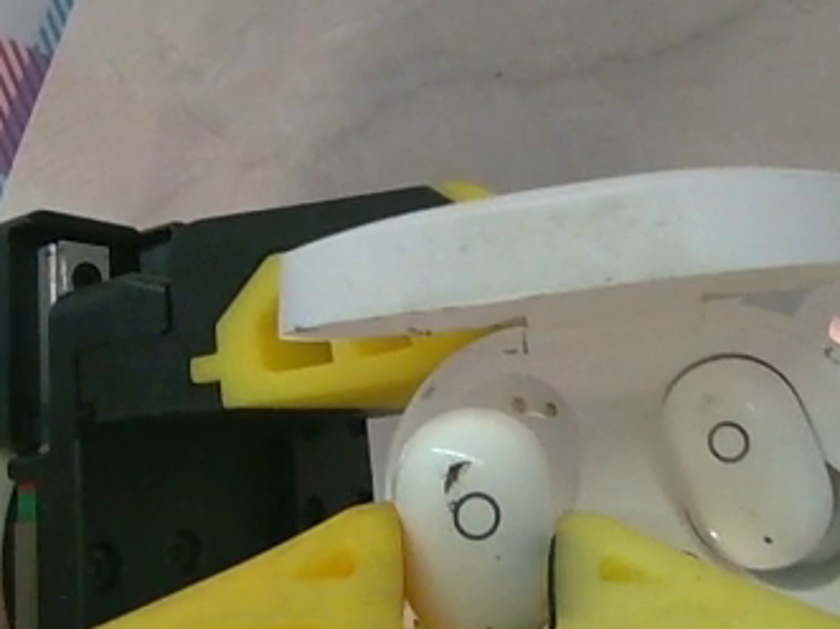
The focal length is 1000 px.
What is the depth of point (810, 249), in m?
0.08
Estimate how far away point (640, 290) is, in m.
0.09
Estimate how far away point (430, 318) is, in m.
0.09
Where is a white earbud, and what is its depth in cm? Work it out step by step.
Location: (470, 493)
Edges: (404, 542), (554, 518)
Size in pixels = √((554 − 404)² + (542 − 518)²) = 152 px
Real size ≈ 1.3 cm
Distance from the camera = focal length × real size ÷ size in pixels = 1000 × 1.3 ÷ 152 = 8.6 cm
